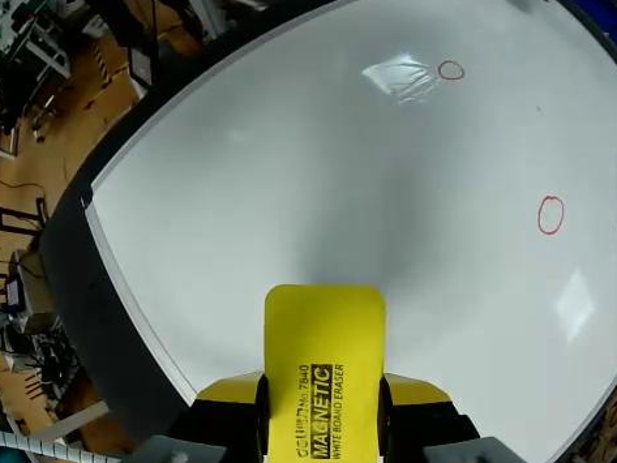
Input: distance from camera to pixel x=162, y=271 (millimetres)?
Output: 213 millimetres.
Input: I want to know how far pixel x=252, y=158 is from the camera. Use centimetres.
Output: 21.7 centimetres.
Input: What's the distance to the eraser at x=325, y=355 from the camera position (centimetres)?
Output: 9.2 centimetres.
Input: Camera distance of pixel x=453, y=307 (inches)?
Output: 7.1 inches.
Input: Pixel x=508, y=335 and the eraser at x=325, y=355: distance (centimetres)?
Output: 17.9 centimetres.
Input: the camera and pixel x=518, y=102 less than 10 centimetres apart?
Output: No.
